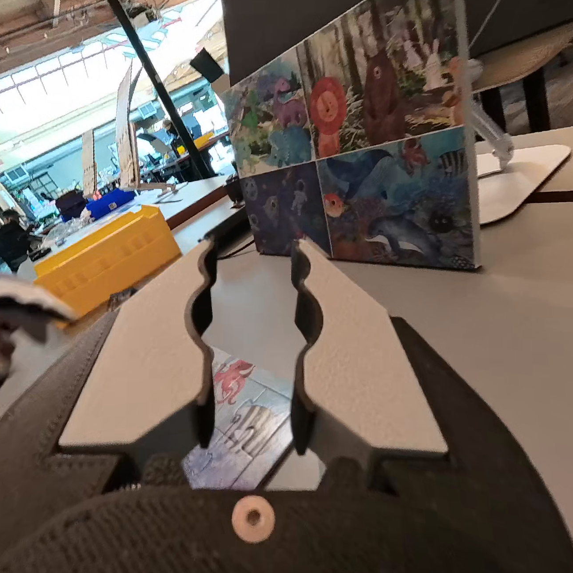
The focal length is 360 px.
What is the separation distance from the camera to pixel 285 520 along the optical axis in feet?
0.169

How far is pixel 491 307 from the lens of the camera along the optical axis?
0.852 feet

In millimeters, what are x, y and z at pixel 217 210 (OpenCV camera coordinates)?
(-183, -198, 892)

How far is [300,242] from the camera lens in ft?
0.440

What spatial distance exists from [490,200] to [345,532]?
393 millimetres

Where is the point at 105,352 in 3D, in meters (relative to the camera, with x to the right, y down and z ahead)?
(-0.042, 0.015, 0.078)

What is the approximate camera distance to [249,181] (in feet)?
1.554

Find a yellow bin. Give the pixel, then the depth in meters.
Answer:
[107,262], 0.626 meters

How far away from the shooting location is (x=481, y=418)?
0.073 metres

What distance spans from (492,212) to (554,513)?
0.345 metres

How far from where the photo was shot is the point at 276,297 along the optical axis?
39.5 cm

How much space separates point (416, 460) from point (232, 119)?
47.1cm

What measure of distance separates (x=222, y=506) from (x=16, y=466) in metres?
0.036

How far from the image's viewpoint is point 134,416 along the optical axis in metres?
0.066

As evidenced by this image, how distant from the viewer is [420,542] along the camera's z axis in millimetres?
51

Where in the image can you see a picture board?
(360, 161)
